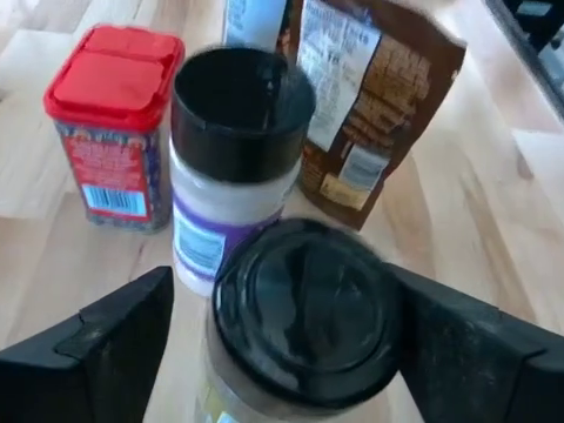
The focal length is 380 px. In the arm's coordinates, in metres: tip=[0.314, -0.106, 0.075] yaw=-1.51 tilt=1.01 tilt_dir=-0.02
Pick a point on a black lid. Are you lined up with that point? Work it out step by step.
Black lid: at (308, 308)
Going straight down, the gripper lands at: (269, 281)
Error right in the picture ≈ 0.004 m
Error up in the picture ≈ -0.017 m
Picture right, in the arm's axes = (cos(yaw), sin(yaw)) = (cos(-1.51), sin(-1.51)) = (0.061, -0.998)
Picture up, in the arm's axes = (-sin(yaw), cos(yaw)) = (0.998, 0.061)
Move = error right × picture right + error up × picture up = 0.004 × (0.061, -0.998) + (-0.017) × (0.998, 0.061) = (-0.017, -0.005) m
New position = tip + move = (0.314, -0.106) + (-0.017, -0.005) = (0.297, -0.111) m
Distance to move = √((-0.017)² + (-0.005)²) = 0.018 m
Lined up (within 0.02 m)? 0.018 < 0.02, so yes
